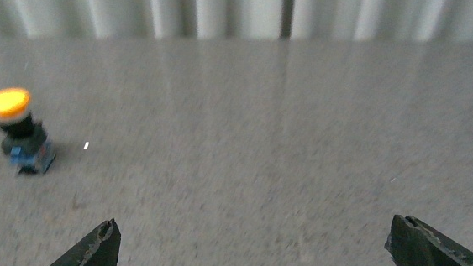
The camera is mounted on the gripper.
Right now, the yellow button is 26 centimeters from the gripper tips.
